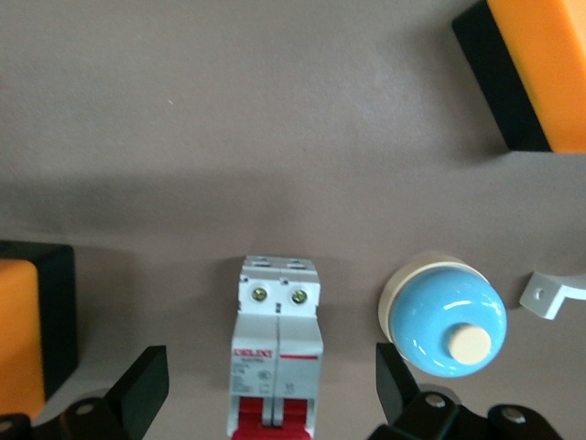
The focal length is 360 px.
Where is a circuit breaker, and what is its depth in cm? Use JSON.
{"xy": [277, 340], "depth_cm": 14.2}
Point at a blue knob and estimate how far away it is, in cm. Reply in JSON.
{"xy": [446, 316], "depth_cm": 16.9}
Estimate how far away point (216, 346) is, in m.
0.204
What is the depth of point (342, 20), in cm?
17.3
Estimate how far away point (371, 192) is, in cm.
19.1
